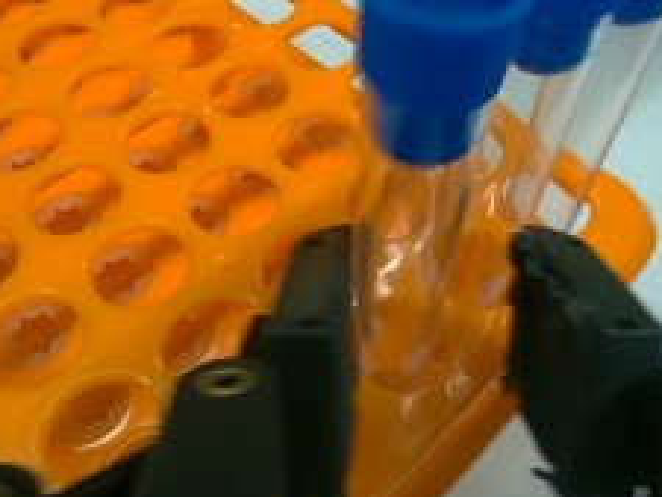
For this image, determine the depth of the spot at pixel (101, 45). 0.158 m
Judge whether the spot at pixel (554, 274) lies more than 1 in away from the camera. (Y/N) Y
